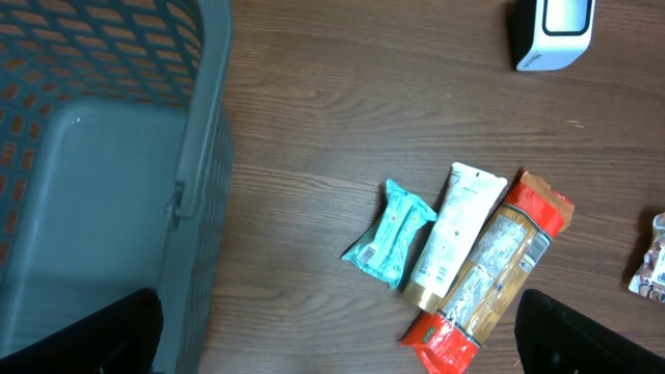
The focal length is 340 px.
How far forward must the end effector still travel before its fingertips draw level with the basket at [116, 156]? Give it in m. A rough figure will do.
The basket at [116, 156] is 0.34 m ahead.

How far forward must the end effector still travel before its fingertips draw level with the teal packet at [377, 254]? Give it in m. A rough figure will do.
The teal packet at [377, 254] is 0.29 m ahead.

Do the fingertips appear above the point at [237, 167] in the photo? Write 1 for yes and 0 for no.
0.

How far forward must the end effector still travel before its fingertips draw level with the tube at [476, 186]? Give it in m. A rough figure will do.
The tube at [476, 186] is 0.35 m ahead.

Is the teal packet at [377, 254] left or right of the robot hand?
Right, no doubt.

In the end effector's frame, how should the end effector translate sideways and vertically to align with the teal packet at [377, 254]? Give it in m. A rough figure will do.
You'd move 0.06 m to the right and 0.20 m down.

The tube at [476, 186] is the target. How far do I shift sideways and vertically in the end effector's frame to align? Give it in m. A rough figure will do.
In the tool frame, pointing the fingers straight at the tube at [476, 186] calls for a shift of 0.20 m to the right and 0.13 m down.

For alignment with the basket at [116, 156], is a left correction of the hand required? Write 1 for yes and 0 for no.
1

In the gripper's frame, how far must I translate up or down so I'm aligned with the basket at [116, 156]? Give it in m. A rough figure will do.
In gripper coordinates, the vertical correction needed to align with the basket at [116, 156] is 0.08 m down.

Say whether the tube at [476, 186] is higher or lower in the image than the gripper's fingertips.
In the image, the tube at [476, 186] appears higher than the gripper's fingertips.

